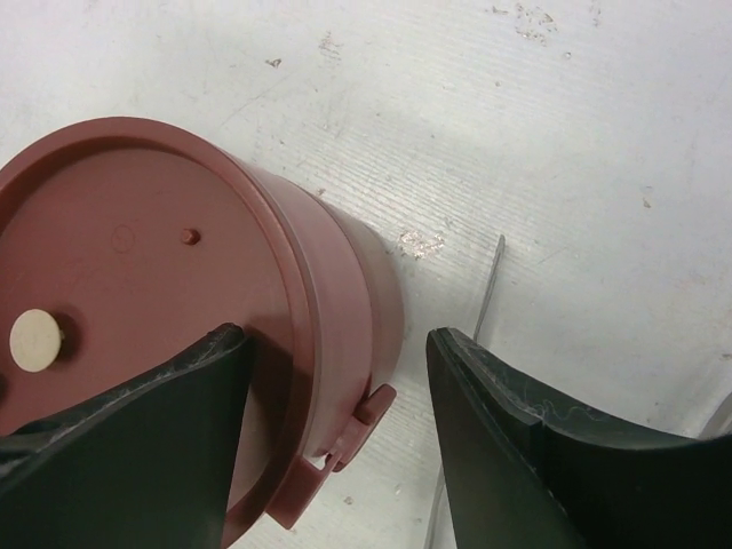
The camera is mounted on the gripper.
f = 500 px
With x growing to the right, is centre_x minus the lid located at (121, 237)'s x less than zero?
Answer: no
Coming at the lid from the side opposite the gripper: is that from the right or left in the image?
Answer: left
